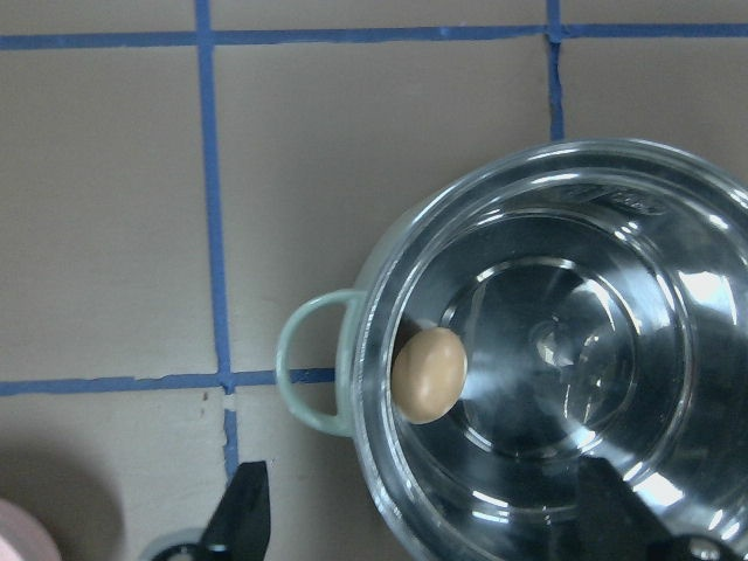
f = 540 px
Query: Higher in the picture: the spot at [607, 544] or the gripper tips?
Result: the gripper tips
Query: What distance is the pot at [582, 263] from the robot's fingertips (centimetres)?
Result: 23.8 cm
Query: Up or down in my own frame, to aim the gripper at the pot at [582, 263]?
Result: up
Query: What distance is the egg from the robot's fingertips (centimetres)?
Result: 14.9 cm
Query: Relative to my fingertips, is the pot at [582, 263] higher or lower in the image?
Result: higher
